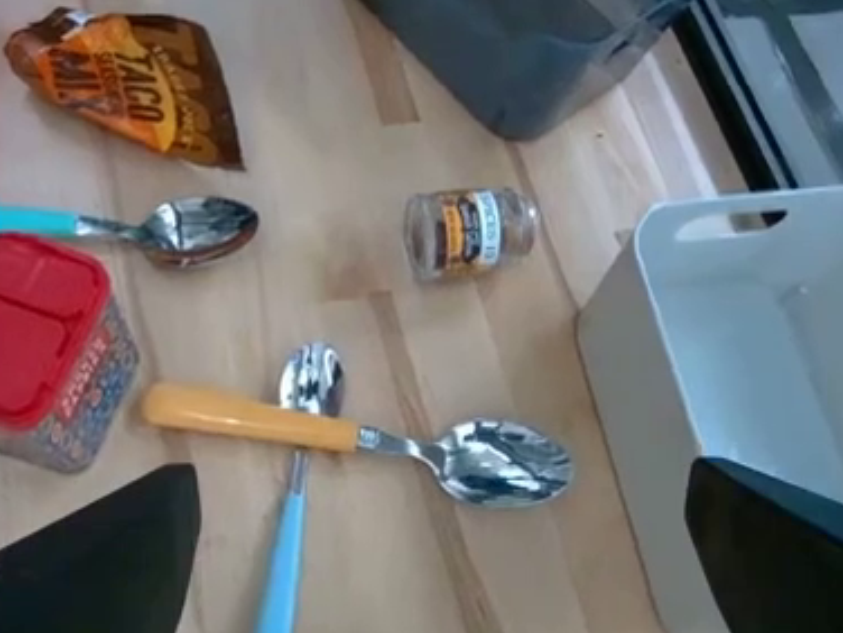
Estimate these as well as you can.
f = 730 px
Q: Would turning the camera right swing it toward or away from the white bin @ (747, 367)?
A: toward
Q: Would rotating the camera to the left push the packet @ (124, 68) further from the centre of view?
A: no
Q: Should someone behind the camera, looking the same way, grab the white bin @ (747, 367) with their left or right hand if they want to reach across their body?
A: left
